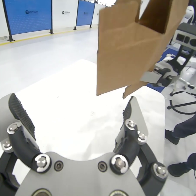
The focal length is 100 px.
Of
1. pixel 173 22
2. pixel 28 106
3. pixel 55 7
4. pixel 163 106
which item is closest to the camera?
pixel 173 22

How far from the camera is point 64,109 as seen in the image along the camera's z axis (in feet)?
1.310

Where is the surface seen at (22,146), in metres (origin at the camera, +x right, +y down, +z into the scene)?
(-0.049, 0.033, 0.061)

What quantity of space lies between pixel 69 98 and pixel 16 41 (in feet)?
9.221

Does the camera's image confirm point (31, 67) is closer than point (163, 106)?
No

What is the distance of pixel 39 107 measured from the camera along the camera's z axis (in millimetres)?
368

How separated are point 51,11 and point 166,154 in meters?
3.986

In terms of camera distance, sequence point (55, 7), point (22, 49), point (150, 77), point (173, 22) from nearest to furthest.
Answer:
1. point (173, 22)
2. point (150, 77)
3. point (22, 49)
4. point (55, 7)

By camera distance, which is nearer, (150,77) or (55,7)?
(150,77)

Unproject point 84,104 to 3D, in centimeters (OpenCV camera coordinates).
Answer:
(-5.7, 2.8, 45.3)

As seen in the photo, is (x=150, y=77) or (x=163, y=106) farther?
(x=163, y=106)

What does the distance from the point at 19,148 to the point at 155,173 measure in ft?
0.292

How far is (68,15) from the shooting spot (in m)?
3.222

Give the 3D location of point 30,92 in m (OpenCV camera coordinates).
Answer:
(-0.293, -0.024, 0.405)

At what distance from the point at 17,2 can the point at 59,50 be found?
137.2 cm

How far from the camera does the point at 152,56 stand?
166mm

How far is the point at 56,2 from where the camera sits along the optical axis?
2641 mm

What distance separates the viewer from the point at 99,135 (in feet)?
1.207

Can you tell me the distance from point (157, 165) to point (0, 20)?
3075 mm

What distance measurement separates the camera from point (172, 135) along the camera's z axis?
126.6 cm

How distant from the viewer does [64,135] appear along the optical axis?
0.331m

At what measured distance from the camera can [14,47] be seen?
1863mm

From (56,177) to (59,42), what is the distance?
10.232ft
